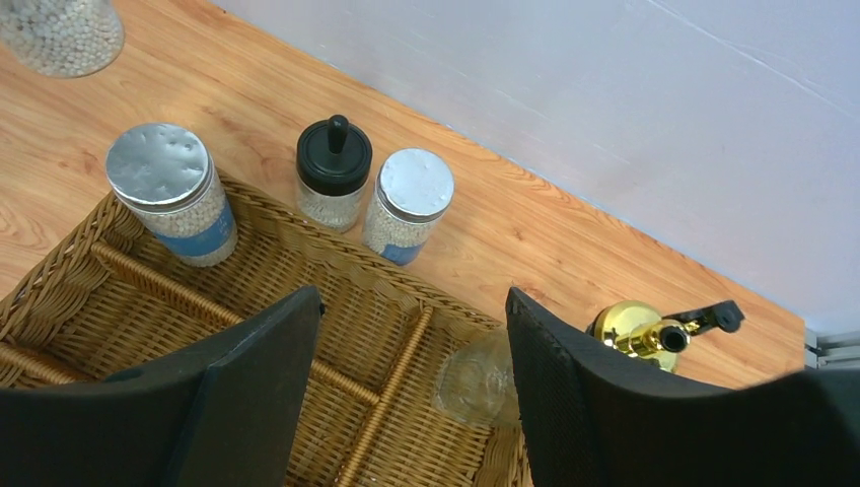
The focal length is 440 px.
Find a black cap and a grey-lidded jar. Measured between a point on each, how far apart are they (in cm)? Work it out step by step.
Black cap: pixel (333, 147), depth ≈ 34.7 cm
Grey-lidded jar: pixel (162, 177), depth ≈ 26.3 cm
Gap in the image plane ≈ 9.3 cm
Depth gap = 34.7 − 26.3 = 8.4 cm
Total distance = √(gap in the image plane² + depth gap²) = √(9.3² + 8.4²) = 12.5 cm
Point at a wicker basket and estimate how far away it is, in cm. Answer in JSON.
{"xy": [112, 304], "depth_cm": 36.6}
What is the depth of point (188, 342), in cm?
37.1
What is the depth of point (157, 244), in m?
0.391
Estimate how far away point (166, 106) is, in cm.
45.2
